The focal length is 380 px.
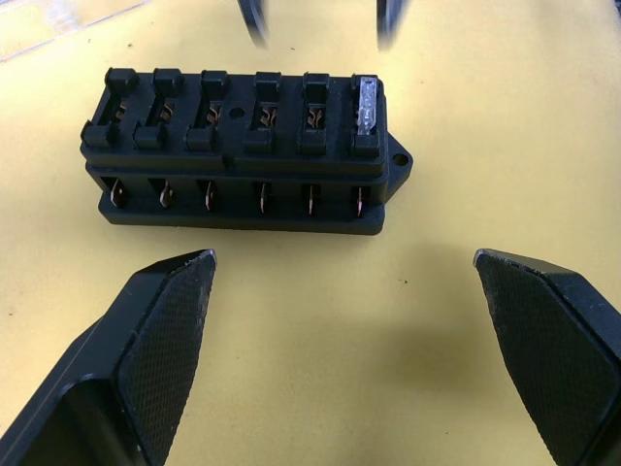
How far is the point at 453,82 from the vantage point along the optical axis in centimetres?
15.8

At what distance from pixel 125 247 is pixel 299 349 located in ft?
0.219

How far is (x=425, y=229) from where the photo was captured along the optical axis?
127 millimetres

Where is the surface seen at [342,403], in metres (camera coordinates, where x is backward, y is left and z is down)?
(-0.102, -0.009, 0.048)

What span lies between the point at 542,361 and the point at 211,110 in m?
0.109

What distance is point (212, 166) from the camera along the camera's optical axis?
109 millimetres

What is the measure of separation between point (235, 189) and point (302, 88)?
0.037 meters

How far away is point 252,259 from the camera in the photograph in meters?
0.124

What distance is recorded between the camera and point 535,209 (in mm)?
126

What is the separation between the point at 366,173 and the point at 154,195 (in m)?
0.066

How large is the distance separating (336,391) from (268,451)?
0.023 metres

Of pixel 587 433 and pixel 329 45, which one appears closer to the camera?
pixel 587 433

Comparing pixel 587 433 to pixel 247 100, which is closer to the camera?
pixel 587 433

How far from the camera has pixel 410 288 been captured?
0.117 m

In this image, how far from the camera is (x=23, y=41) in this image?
17.9cm

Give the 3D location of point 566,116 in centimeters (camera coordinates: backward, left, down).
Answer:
(-14.9, -10.1, -4.3)

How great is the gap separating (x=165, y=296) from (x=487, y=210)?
105 millimetres

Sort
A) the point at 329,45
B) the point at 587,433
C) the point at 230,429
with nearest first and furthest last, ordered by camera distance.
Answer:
the point at 587,433 < the point at 230,429 < the point at 329,45

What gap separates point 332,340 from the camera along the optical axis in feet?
0.362

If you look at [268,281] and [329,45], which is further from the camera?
[329,45]

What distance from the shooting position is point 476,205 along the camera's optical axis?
0.420 feet

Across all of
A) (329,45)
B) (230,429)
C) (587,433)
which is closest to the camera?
(587,433)

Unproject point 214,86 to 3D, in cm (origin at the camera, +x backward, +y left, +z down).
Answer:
(-11.7, 2.9, -4.3)
